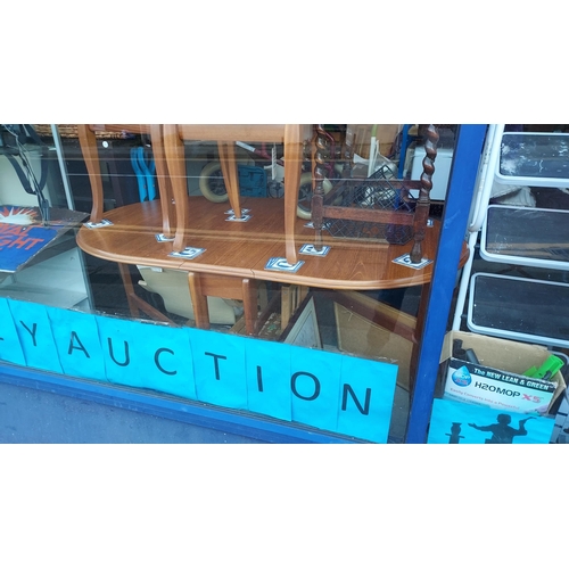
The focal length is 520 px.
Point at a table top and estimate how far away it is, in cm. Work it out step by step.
Position in the image: (255, 248)
Endpoints: (81, 228), (463, 262)
Size in the image = √((463 - 81)² + (262 - 228)²) = 384 px
Actual size ≈ 136.6 cm
Distance from the camera = focal length · actual size / size in the image = 520 · 136.6 / 384 = 185.0 cm
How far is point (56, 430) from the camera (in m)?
2.260
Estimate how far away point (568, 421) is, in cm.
187.2
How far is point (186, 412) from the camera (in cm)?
203.8
